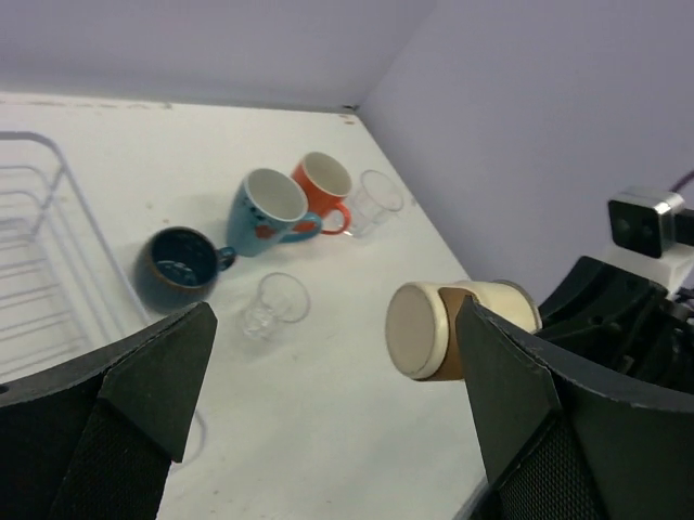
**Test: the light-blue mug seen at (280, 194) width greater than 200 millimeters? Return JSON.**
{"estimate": false}

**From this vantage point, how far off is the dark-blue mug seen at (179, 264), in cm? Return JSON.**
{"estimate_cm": 46.9}

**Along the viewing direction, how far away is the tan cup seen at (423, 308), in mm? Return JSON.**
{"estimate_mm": 263}

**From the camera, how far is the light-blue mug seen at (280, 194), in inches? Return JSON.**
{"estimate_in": 21.0}

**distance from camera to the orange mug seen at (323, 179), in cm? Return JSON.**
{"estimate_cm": 60.7}

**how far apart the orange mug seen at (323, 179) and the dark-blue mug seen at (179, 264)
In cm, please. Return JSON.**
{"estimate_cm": 23.8}

